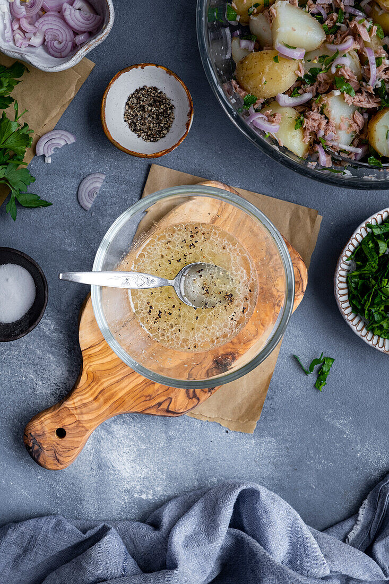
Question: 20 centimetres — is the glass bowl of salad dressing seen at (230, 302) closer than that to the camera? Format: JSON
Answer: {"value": false}

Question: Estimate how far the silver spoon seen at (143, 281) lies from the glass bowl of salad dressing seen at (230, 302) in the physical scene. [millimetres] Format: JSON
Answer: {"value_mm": 75}

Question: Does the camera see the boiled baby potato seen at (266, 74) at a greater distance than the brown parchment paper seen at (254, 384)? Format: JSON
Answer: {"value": false}

